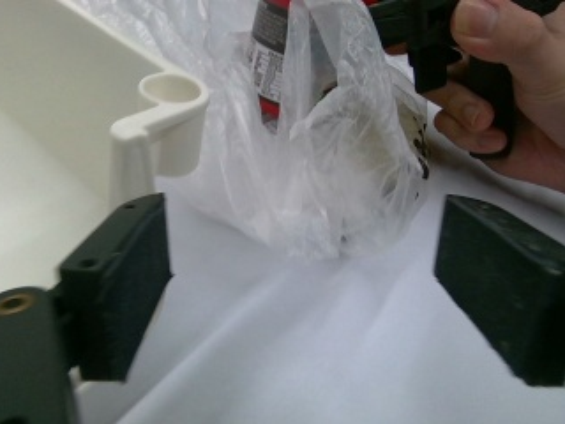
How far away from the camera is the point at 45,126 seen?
168 millimetres

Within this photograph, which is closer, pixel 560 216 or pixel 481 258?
pixel 481 258

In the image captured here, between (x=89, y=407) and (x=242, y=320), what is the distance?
0.192ft

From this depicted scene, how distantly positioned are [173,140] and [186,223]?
0.079 m

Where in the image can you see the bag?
[332,177]

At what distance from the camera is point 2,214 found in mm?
151

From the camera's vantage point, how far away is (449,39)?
190 mm

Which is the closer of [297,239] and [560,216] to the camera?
[297,239]

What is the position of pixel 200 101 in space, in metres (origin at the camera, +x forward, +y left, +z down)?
(0.101, 0.022, -0.029)

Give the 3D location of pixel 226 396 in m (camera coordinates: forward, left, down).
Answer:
(0.127, 0.019, 0.062)

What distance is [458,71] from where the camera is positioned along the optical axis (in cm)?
22.6

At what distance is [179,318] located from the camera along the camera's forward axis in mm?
141

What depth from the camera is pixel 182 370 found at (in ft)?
0.424

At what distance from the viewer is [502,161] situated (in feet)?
0.796

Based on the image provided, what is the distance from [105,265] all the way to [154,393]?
7.9 cm

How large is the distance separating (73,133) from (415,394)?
17.1 cm

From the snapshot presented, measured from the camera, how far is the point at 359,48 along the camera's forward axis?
0.499 ft

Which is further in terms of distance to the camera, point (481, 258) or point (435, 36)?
point (435, 36)
